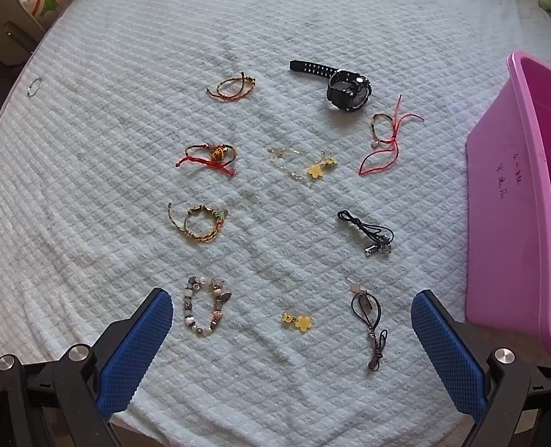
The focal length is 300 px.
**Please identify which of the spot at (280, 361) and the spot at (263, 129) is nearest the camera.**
The spot at (280, 361)

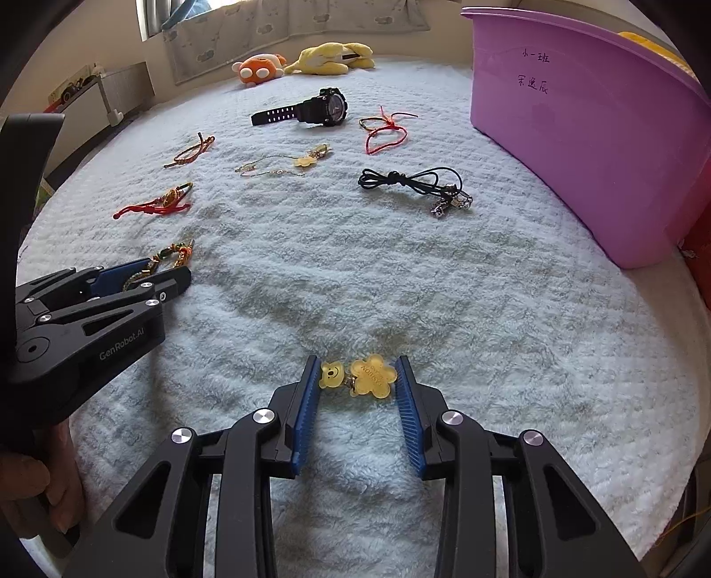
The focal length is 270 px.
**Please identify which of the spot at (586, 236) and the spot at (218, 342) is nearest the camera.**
The spot at (218, 342)

